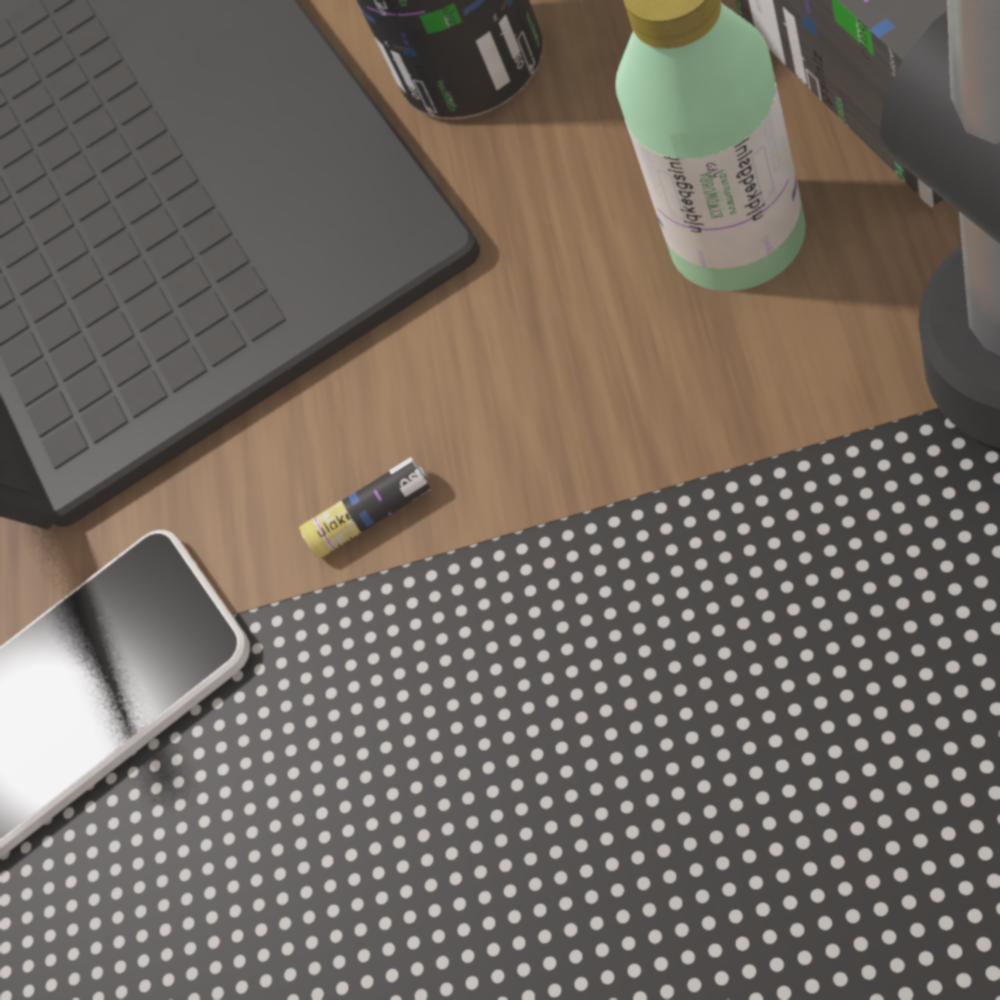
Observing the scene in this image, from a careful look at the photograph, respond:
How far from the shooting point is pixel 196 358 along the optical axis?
0.684 meters

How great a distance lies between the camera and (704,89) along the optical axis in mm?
554

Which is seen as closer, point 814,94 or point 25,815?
point 25,815

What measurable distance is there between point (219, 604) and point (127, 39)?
310mm

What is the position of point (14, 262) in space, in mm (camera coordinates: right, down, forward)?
(-214, -105, 741)

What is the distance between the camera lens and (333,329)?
2.206 feet

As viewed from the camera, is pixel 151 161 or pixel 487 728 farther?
pixel 151 161

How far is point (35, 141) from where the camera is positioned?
0.774 metres

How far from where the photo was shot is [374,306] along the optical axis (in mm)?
672

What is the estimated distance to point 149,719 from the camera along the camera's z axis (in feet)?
2.020

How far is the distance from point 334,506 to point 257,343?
3.55 inches

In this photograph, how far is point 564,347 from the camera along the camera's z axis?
0.651 metres

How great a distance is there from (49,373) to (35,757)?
17.0 centimetres

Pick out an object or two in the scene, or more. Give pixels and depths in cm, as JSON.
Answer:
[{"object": "battery", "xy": [365, 508], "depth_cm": 62.6}]

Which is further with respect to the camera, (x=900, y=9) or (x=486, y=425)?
(x=486, y=425)

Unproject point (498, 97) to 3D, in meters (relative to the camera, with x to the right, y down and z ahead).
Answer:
(-0.001, -0.170, 0.710)

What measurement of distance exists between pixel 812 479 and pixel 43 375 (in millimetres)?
325

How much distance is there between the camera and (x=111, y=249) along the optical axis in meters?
0.727
